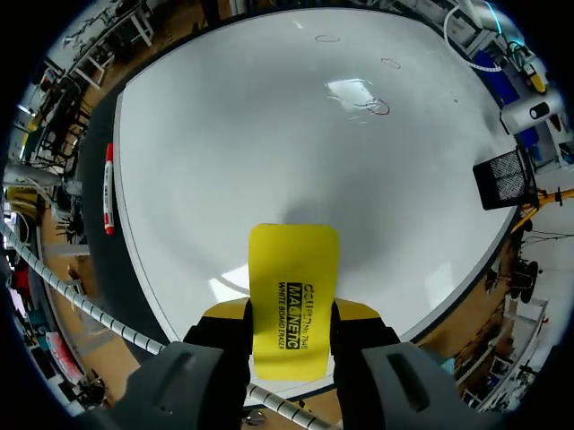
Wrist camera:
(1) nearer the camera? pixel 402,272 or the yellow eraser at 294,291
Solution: The yellow eraser at 294,291.
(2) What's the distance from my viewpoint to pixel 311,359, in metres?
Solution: 0.089 m.
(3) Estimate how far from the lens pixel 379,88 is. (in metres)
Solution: 0.187 m.
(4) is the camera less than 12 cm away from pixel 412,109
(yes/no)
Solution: No.
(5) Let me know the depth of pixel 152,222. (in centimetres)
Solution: 17.1 cm.
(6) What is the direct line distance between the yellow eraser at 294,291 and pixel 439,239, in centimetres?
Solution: 19.3 cm.
